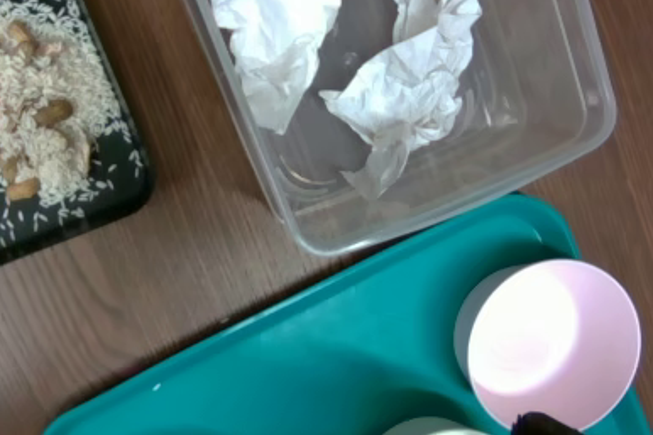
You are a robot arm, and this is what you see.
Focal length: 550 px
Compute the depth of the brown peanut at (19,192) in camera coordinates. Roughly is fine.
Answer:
35 cm
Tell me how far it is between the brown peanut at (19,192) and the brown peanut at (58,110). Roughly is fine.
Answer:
6 cm
